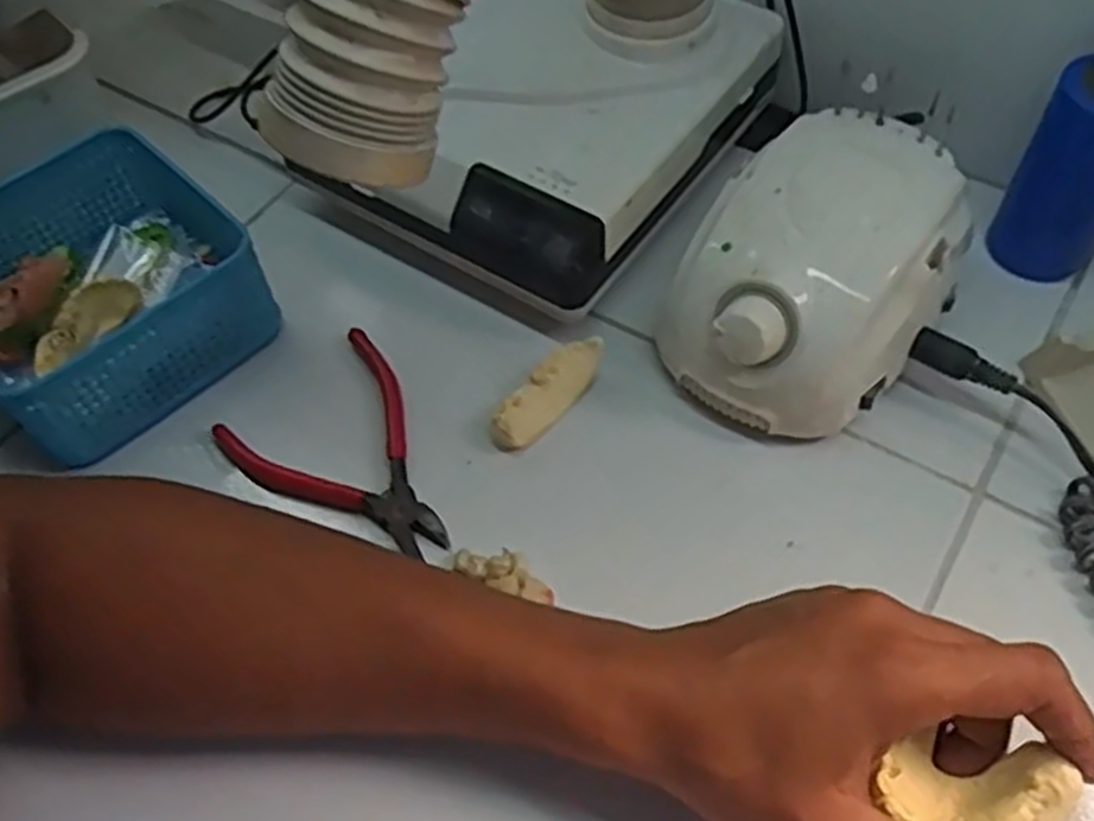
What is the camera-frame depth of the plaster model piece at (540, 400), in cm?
44.6
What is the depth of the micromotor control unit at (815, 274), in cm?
44.0
